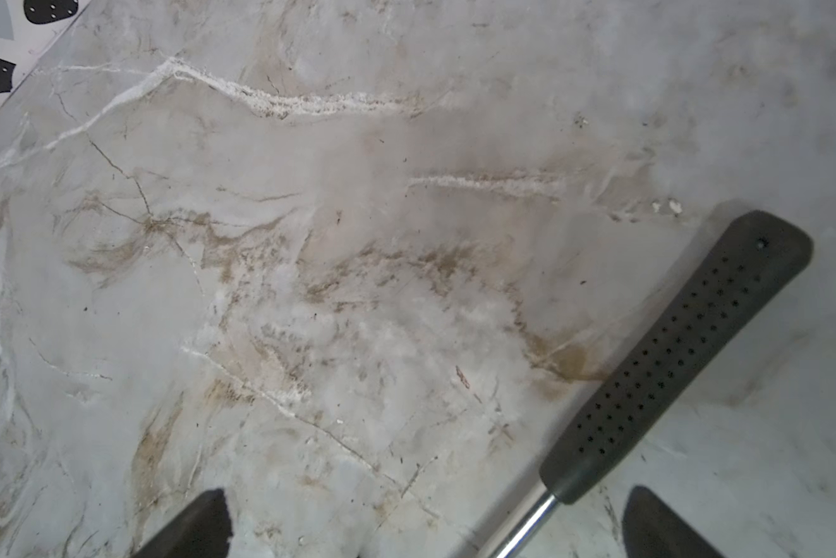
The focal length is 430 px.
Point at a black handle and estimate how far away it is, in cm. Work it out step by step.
Position in the image: (757, 258)
Endpoints: (543, 481), (789, 223)
Apparent size = sqrt((789 - 543)**2 + (481 - 223)**2) = 356 px
Actual size ~ 10.7 cm
Depth = focal length * actual size / apparent size = 430 * 10.7 / 356 = 12.9 cm
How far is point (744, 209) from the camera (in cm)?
14.4
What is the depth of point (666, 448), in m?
0.14
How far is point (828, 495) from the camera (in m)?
0.13
